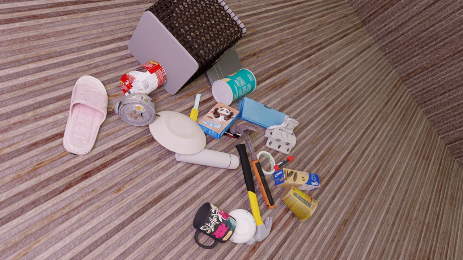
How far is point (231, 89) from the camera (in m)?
1.20
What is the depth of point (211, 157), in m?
1.05
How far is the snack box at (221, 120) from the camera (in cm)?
116.1
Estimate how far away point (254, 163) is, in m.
1.13
